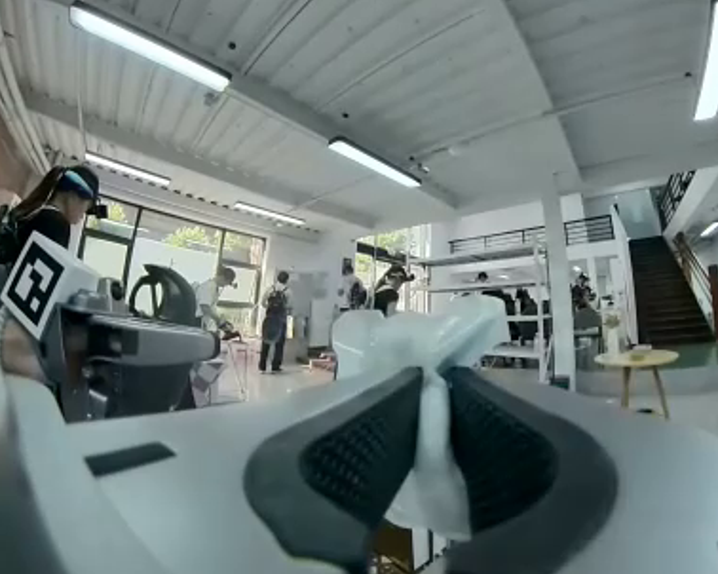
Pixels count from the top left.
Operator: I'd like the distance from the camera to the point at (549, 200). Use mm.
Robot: 2972
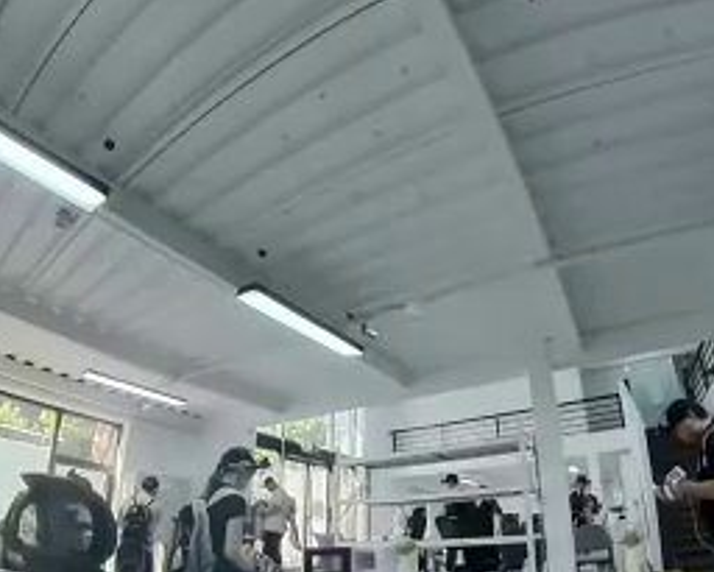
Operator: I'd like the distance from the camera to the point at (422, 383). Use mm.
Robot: 4460
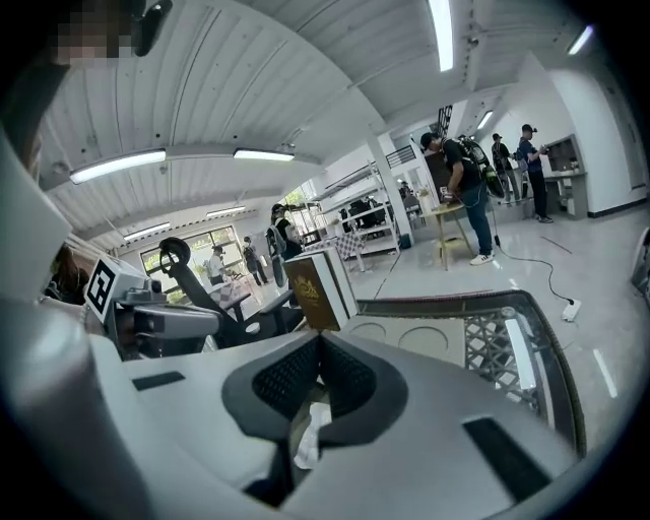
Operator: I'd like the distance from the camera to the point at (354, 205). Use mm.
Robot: 3772
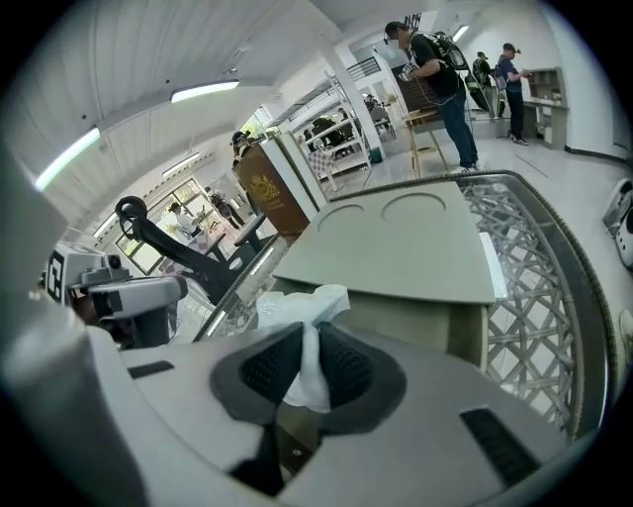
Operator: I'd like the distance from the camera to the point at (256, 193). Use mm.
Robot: 344
